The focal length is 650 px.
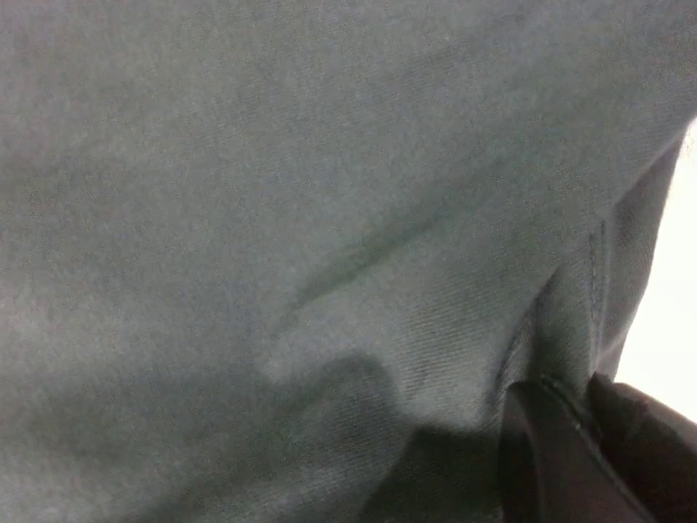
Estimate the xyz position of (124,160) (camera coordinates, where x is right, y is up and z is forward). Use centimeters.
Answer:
(-4.7, 2.1, 13.5)

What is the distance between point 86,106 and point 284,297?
57mm

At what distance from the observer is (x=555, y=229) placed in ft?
0.507

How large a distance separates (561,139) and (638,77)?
0.026 metres

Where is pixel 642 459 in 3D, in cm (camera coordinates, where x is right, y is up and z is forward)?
(4.2, -2.9, 9.7)

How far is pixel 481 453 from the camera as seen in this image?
145 millimetres

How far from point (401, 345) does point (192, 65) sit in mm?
75

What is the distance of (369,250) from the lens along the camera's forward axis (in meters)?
0.151

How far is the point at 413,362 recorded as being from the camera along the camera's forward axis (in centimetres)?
14.6

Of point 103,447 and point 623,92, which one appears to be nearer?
point 103,447

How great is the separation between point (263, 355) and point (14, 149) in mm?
66

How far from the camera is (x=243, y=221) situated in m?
0.144

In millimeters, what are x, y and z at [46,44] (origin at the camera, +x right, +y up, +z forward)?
(-59, 43, 127)

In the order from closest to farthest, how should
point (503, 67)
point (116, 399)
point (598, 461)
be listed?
point (598, 461) → point (116, 399) → point (503, 67)

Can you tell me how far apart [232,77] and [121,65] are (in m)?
0.023

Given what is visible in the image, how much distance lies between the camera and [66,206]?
0.428 ft

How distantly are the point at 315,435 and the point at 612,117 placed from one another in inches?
4.11

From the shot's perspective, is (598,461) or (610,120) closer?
(598,461)

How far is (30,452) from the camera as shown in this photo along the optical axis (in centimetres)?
13.1

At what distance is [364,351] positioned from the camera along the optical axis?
0.146m

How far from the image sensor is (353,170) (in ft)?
0.495

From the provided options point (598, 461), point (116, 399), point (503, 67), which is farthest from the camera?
point (503, 67)
